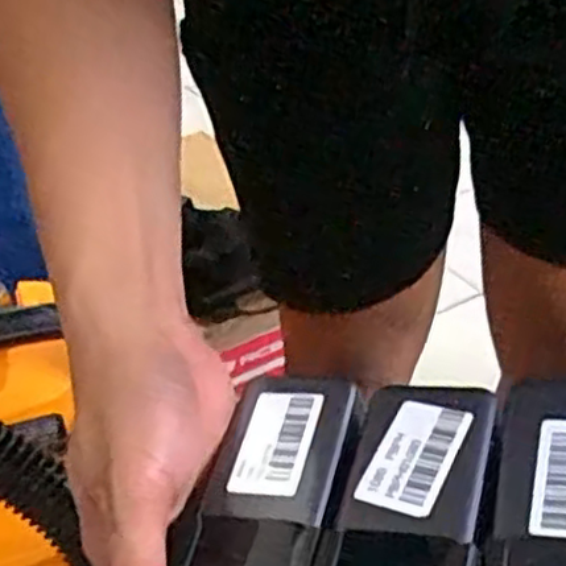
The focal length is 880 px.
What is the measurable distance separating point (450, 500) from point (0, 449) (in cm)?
31.4

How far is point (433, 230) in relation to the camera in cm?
64.7

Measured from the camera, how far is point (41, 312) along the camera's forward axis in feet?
1.801

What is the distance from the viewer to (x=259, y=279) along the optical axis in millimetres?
650

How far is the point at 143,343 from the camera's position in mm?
349

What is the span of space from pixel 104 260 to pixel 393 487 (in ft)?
0.480

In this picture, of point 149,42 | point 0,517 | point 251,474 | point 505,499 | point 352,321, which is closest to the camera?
point 505,499

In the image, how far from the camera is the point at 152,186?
0.385 meters

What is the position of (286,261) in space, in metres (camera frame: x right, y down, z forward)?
(0.003, -0.015, 0.655)

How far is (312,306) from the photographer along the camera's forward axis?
0.650 m

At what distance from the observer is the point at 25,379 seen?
24.69 inches

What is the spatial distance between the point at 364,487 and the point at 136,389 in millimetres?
95

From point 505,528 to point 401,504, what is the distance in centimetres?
4.0

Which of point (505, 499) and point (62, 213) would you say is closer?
point (505, 499)

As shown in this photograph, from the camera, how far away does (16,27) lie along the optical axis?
0.378 m

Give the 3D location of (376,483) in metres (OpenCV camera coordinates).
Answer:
(0.037, 0.078, 0.338)

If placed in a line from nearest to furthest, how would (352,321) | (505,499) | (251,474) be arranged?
1. (505,499)
2. (251,474)
3. (352,321)

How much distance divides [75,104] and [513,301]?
0.371 meters

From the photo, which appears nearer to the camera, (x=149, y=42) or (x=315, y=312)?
(x=149, y=42)

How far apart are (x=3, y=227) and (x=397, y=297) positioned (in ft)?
1.551

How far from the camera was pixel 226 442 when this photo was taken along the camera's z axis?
0.375 meters

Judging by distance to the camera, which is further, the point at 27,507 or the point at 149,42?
the point at 27,507

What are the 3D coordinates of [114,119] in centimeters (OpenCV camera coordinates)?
(-7.0, -6.7, 38.0)
